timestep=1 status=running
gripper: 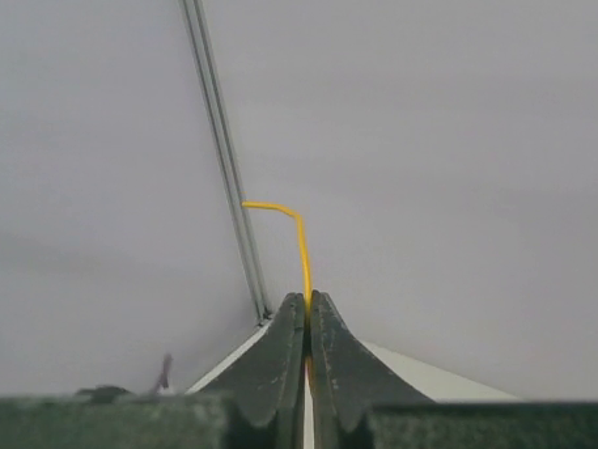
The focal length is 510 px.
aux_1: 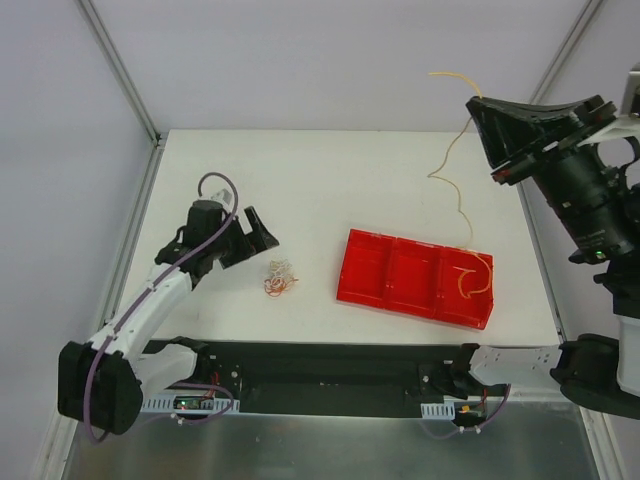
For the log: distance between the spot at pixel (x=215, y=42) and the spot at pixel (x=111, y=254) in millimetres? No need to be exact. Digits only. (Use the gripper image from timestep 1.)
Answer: 445
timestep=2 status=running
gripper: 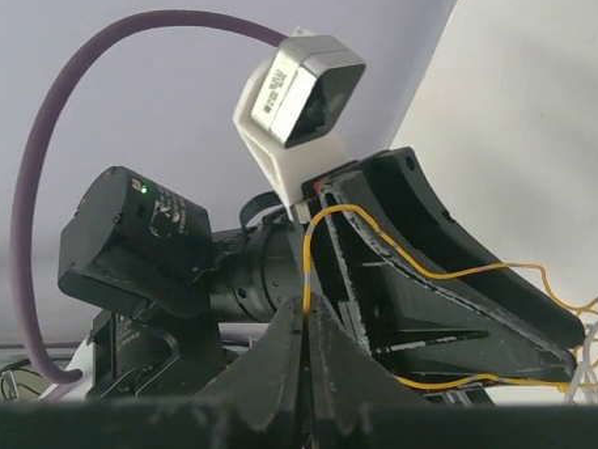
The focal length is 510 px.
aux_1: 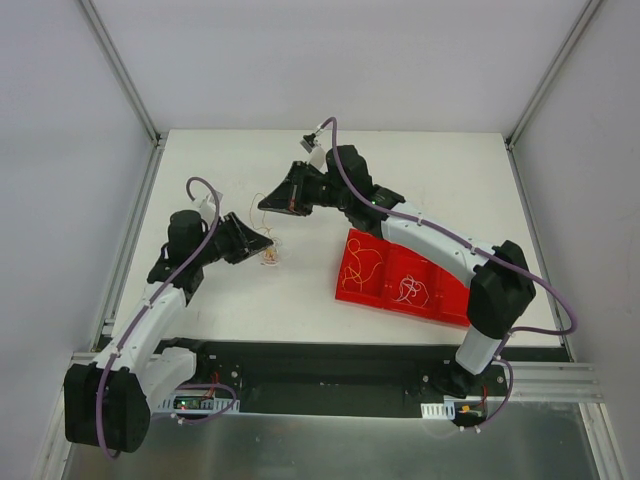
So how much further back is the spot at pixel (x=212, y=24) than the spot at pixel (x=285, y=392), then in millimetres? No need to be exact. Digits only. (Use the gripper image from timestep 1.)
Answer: 892
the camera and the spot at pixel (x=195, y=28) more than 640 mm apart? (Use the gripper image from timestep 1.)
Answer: Yes
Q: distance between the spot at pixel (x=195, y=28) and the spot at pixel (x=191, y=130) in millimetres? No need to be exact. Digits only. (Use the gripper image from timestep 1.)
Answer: 192
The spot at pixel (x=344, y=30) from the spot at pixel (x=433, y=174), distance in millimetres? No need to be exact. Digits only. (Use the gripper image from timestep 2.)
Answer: 204
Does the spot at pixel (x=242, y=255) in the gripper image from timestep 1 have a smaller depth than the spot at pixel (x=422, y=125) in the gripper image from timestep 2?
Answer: No
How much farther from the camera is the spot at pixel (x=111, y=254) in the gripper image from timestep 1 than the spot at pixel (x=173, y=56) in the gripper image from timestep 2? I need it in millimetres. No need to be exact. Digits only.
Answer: 392
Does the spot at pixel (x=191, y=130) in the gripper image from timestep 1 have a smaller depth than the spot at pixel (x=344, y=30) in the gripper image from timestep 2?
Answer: No
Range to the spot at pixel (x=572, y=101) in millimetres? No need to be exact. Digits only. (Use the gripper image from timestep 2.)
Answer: 392
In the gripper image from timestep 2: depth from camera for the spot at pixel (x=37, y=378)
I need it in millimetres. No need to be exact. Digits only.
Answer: 706
